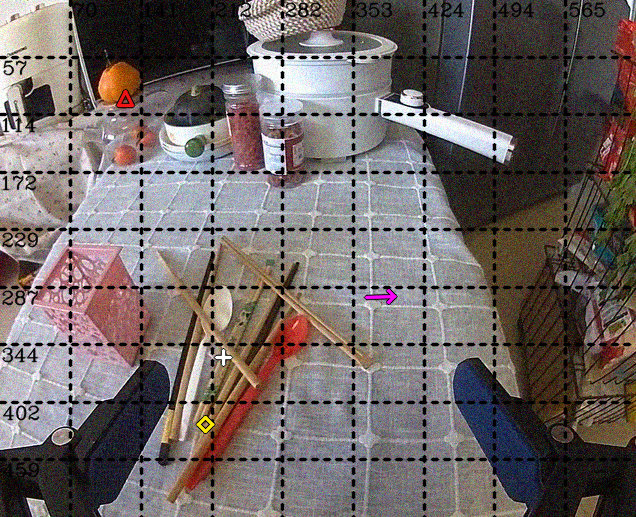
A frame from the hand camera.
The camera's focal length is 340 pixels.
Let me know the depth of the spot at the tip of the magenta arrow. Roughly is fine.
around 348 mm
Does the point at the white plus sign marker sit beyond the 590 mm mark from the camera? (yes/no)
no
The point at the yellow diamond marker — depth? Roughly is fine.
around 253 mm
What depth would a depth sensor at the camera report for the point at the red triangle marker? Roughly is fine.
around 480 mm
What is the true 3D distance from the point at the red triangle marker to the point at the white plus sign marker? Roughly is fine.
around 482 mm
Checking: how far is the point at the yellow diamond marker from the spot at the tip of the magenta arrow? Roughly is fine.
around 222 mm
